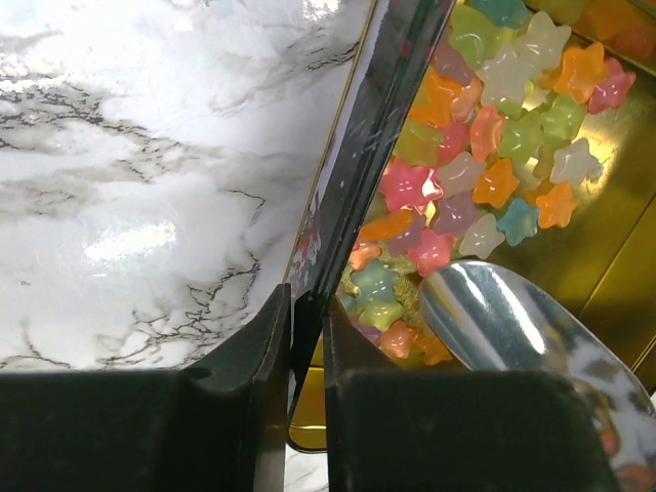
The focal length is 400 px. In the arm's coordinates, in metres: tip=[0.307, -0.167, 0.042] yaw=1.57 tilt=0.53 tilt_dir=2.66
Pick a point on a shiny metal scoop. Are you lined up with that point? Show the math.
Shiny metal scoop: at (499, 323)
Spot straight below the gripper: (300, 273)
Error right in the picture ≈ 0.084 m
Error up in the picture ≈ -0.024 m
Picture right, in the arm's axes = (cos(yaw), sin(yaw)) = (cos(1.57), sin(1.57)) = (0.001, 1.000)
Picture up, in the arm's axes = (-sin(yaw), cos(yaw)) = (-1.000, 0.001)
Move = error right · picture right + error up · picture up = 0.084 · (0.001, 1.000) + (-0.024) · (-1.000, 0.001) = (0.024, 0.084) m
New position = tip + move = (0.307, -0.167) + (0.024, 0.084) = (0.331, -0.083) m
Length of the move = √(0.024² + 0.084²) = 0.087 m
Lined up (within 0.02 m)? 0.087 ≥ 0.02, so no
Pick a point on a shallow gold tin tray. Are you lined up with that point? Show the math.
Shallow gold tin tray: at (596, 263)
Spot straight below the gripper: (300, 273)
Error right in the picture ≈ 0.154 m
Error up in the picture ≈ -0.012 m, after correcting for the viewing angle (in raw pixels, the point is above the landing spot)
Picture right, in the arm's axes = (cos(yaw), sin(yaw)) = (cos(1.57), sin(1.57)) = (0.001, 1.000)
Picture up, in the arm's axes = (-sin(yaw), cos(yaw)) = (-1.000, 0.001)
Move = error right · picture right + error up · picture up = 0.154 · (0.001, 1.000) + (-0.012) · (-1.000, 0.001) = (0.012, 0.154) m
New position = tip + move = (0.307, -0.167) + (0.012, 0.154) = (0.319, -0.013) m
Length of the move = √(0.012² + 0.154²) = 0.154 m
Lined up (within 0.02 m)? 0.154 ≥ 0.02, so no
